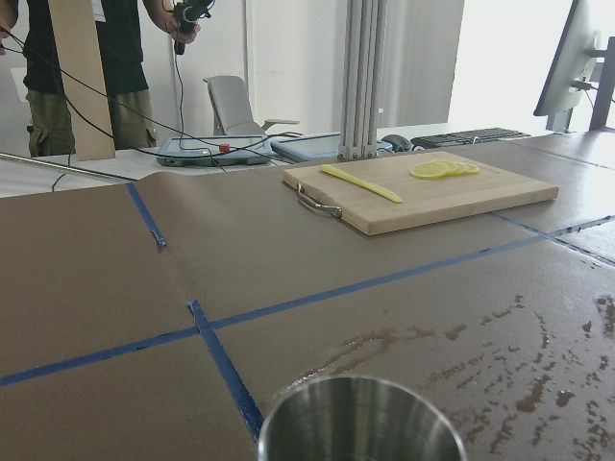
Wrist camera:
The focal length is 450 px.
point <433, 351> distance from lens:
34 cm.
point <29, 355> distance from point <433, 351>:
30 cm.
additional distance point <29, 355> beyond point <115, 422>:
6 cm.
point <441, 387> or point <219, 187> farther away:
Point <219, 187>.
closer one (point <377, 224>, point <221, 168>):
Point <377, 224>.
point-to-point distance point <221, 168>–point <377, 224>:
68 cm.
